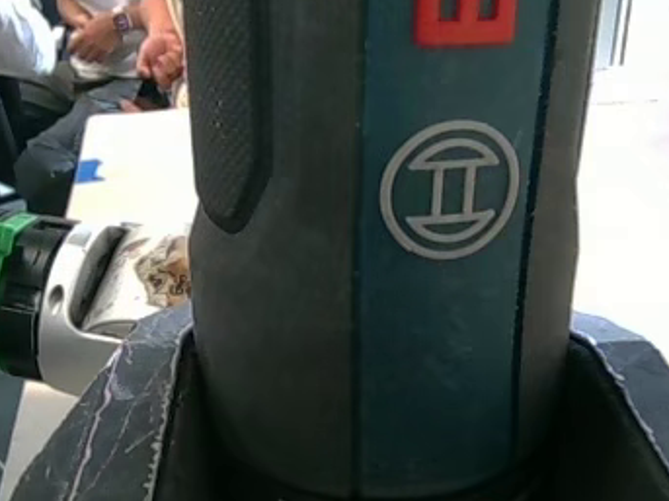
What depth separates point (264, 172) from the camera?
61 millimetres

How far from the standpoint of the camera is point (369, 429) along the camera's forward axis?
67mm

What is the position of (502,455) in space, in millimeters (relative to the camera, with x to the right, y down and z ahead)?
(16, 19, 72)

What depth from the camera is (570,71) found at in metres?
0.061

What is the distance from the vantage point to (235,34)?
0.059 m

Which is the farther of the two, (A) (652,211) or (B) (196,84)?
(A) (652,211)

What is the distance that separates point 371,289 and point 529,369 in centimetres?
1.8

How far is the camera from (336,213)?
60 mm

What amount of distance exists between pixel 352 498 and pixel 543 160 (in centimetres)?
3.5

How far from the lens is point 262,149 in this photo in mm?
60

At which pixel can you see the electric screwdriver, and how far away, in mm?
(394, 162), 58 mm

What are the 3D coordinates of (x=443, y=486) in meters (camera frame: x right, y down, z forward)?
(0.010, 0.022, 0.070)

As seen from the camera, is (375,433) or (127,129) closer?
(375,433)

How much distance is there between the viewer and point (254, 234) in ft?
0.207

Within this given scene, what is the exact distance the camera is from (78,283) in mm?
245

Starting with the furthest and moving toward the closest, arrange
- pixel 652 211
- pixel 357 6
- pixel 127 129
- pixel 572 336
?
1. pixel 127 129
2. pixel 652 211
3. pixel 572 336
4. pixel 357 6

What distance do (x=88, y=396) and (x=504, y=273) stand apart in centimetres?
3.9
